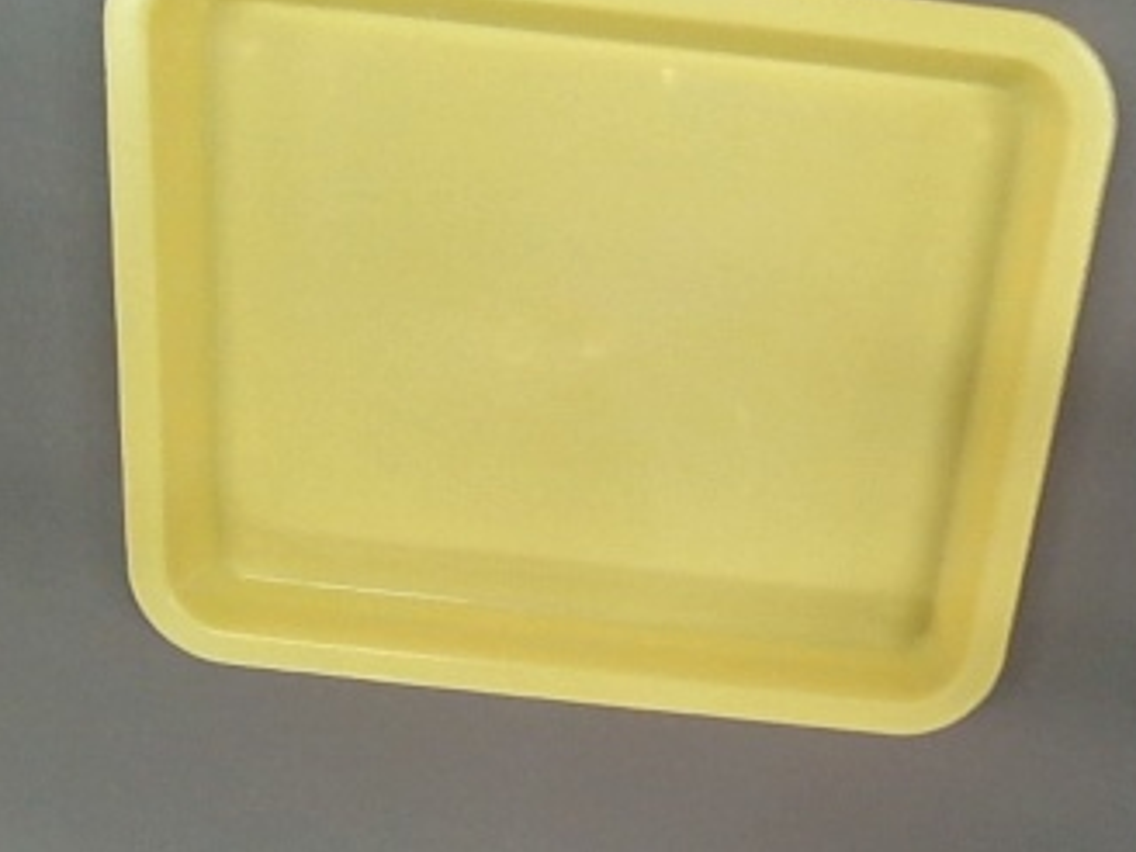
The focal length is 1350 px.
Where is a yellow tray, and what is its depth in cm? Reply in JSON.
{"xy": [587, 670], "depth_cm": 52.0}
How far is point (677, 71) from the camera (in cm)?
46.3
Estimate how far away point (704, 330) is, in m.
0.495
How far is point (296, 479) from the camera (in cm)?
51.9
